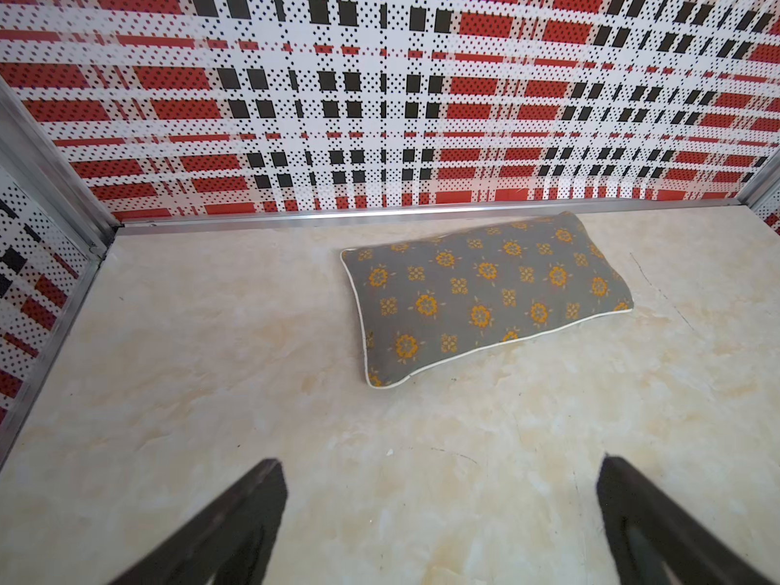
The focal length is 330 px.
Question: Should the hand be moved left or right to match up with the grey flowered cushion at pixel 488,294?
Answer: right

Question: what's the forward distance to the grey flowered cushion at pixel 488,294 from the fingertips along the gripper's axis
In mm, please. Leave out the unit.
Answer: 278

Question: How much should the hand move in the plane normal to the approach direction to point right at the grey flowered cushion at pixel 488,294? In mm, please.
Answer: right by 57, down by 90

